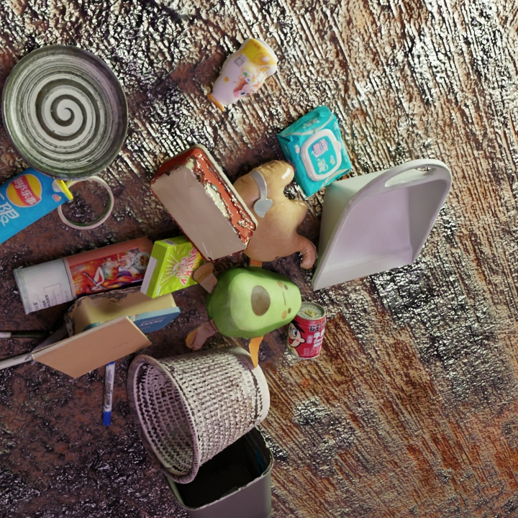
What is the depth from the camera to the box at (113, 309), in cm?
105.4
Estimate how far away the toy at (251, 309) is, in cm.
113.9
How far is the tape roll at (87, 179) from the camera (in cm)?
99.0
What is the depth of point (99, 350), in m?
1.044
